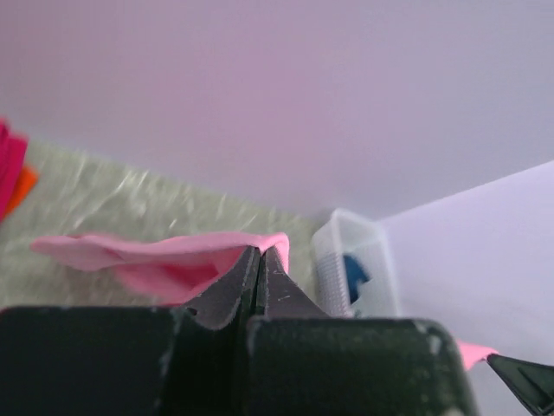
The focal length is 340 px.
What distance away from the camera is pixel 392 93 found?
1.600ft

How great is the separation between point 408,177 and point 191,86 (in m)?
0.529

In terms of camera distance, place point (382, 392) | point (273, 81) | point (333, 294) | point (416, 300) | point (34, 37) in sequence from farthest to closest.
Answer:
point (416, 300)
point (333, 294)
point (273, 81)
point (34, 37)
point (382, 392)

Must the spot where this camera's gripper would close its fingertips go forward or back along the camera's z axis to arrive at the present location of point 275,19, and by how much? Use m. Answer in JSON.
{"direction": "forward", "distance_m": 0.210}

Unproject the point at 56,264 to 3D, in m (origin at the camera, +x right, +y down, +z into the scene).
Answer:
(-0.300, 0.075, 0.460)

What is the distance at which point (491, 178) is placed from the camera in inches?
31.96

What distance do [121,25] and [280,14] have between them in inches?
6.55

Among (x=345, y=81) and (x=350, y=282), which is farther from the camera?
(x=350, y=282)

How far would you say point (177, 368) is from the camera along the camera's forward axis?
0.123 ft

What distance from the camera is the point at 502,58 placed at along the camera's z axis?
446 millimetres

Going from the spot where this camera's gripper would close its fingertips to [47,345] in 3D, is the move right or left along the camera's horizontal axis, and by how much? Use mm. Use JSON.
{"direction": "left", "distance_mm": 16}

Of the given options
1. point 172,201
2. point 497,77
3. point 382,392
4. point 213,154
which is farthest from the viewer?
point 172,201

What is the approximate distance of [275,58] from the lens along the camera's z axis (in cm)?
40.9

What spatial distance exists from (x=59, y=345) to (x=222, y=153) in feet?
1.892

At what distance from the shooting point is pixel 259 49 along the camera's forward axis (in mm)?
394

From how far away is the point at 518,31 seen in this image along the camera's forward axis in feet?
1.334

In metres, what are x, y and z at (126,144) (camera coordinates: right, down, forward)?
(-0.238, -0.105, 0.539)

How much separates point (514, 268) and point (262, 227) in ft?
1.932

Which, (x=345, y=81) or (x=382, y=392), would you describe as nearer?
(x=382, y=392)

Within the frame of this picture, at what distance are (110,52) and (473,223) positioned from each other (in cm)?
85.9

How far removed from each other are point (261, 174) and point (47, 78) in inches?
15.01

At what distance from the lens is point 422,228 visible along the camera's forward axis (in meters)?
0.934

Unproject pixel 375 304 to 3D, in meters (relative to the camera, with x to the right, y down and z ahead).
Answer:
(0.282, 0.267, 0.957)

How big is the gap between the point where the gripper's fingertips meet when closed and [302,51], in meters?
0.330

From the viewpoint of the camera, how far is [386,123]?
1.830ft

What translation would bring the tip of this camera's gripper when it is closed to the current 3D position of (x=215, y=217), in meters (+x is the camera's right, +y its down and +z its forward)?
(-0.118, -0.002, 0.547)

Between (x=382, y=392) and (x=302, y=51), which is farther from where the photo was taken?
(x=302, y=51)
